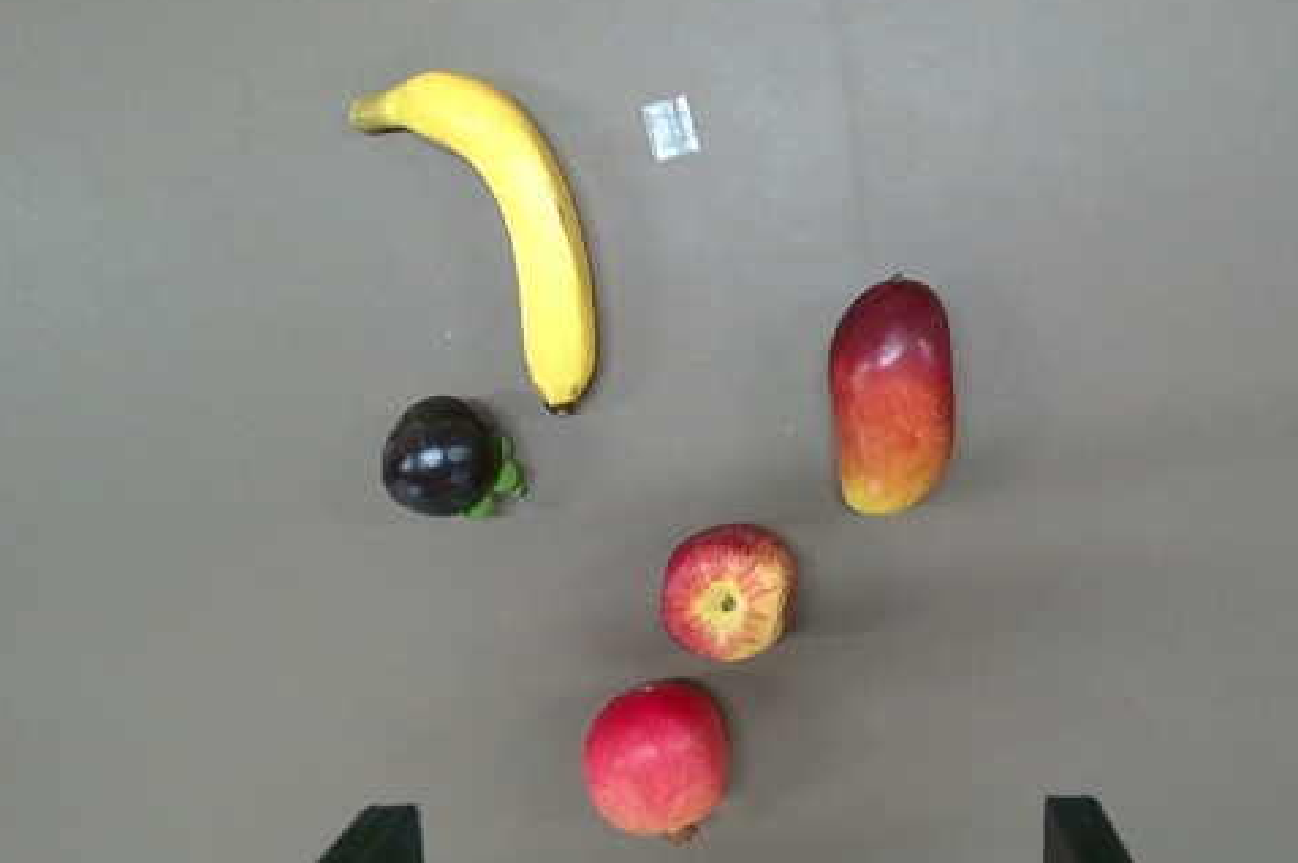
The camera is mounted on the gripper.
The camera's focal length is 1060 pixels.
the apple near 729,571 width estimate:
6.4 centimetres.
est. length of the elongated red-yellow fruit near 892,362:
11.6 centimetres.
the elongated red-yellow fruit near 892,362 physical width:
5.8 centimetres.
